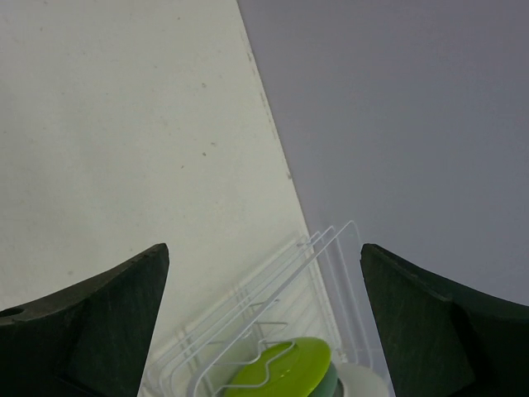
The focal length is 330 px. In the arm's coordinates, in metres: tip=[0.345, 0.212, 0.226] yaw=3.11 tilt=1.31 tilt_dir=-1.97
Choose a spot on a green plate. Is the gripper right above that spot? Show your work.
Green plate: pixel (289, 372)
Going straight down, the gripper lands at: (49, 272)
Error right in the image ≈ 0.216 m
Error up in the image ≈ -0.104 m
Image right, in the arm's axes = (cos(yaw), sin(yaw)) = (cos(3.11), sin(3.11)) = (-1.000, 0.032)
Image up, in the arm's axes = (-sin(yaw), cos(yaw)) = (-0.032, -1.000)
Move = error right × image right + error up × image up = 0.216 × (-1.000, 0.032) + (-0.104) × (-0.032, -1.000) = (-0.213, 0.111) m
New position = tip + move = (0.345, 0.212) + (-0.213, 0.111) = (0.132, 0.323) m
Length of the move = √((-0.213)² + 0.111²) = 0.240 m
Lined up (within 0.02 m)? 0.240 ≥ 0.02, so no
